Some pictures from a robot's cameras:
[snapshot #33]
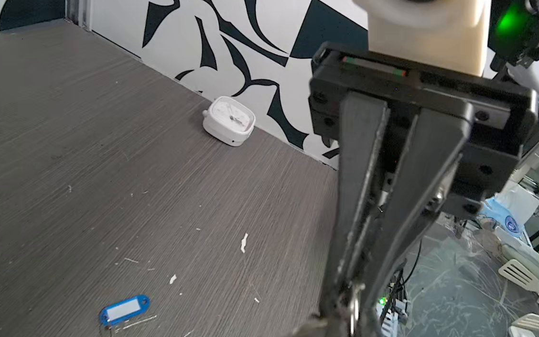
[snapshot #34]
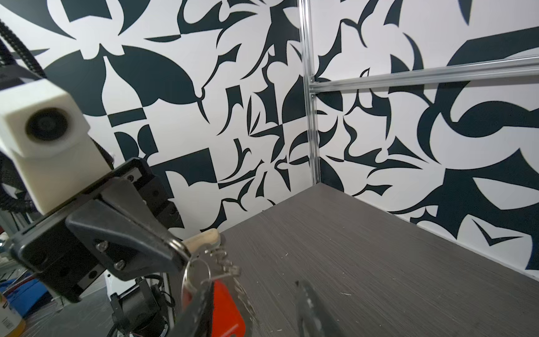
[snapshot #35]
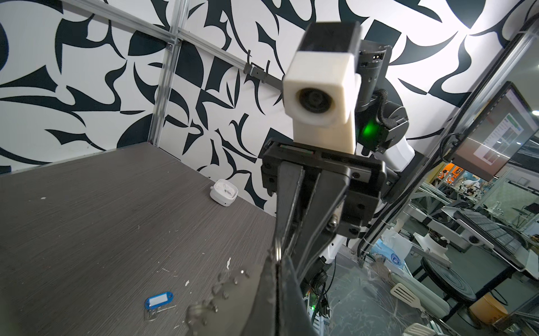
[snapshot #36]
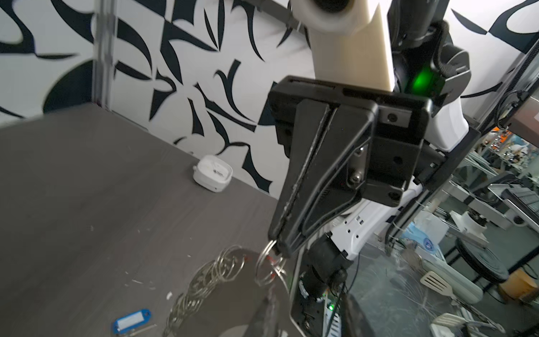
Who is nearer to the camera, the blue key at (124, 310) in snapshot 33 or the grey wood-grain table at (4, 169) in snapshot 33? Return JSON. {"answer": "blue key"}
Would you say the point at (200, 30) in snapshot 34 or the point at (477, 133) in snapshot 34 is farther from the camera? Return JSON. {"answer": "point at (200, 30) in snapshot 34"}
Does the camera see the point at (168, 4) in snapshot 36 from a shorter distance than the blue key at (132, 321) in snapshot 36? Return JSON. {"answer": false}
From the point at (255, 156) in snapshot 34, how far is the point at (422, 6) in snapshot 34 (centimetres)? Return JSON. {"answer_cm": 62.9}
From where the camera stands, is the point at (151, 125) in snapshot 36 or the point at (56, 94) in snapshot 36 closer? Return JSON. {"answer": "point at (56, 94) in snapshot 36"}
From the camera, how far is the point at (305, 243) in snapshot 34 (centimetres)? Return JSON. {"answer_cm": 66.7}
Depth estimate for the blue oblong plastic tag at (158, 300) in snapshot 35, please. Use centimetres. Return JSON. {"answer_cm": 37.5}
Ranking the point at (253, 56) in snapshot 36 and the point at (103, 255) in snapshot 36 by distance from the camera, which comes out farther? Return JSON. {"answer": "point at (253, 56) in snapshot 36"}
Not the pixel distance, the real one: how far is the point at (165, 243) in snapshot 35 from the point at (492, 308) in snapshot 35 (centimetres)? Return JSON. {"answer_cm": 334.6}
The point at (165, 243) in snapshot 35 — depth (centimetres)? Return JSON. {"answer_cm": 47.9}
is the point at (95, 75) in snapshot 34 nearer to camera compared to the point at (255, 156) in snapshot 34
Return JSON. {"answer": true}
